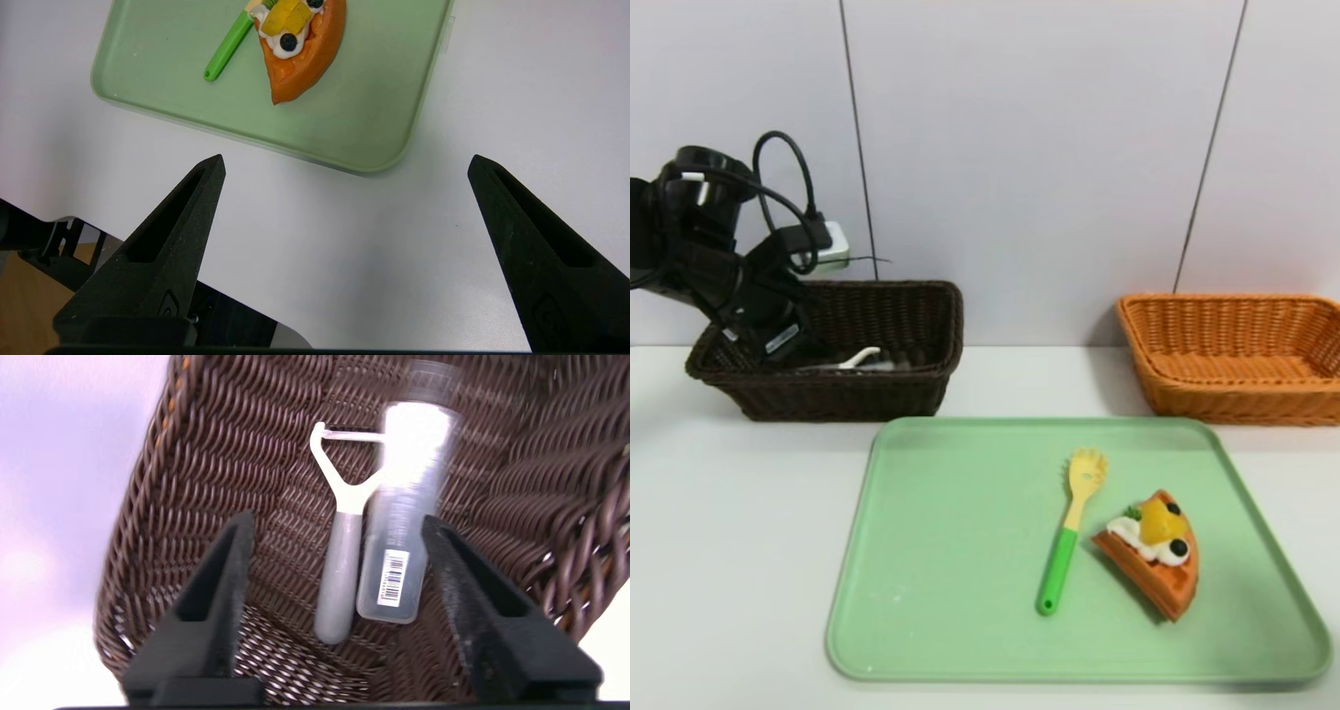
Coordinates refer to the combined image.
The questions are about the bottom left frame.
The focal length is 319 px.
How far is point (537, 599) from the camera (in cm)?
10.3
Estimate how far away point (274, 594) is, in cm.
24.9
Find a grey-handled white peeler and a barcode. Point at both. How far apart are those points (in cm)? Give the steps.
Grey-handled white peeler: at (340, 553), depth ~ 20.0 cm
Barcode: at (393, 572), depth ~ 18.6 cm
Gap in the image plane ~ 3.2 cm
Depth gap = 20.0 - 18.6 = 1.4 cm
Total distance = sqrt(gap in the image plane**2 + depth gap**2) = sqrt(3.2**2 + 1.4**2) = 3.5 cm
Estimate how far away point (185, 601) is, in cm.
8.7
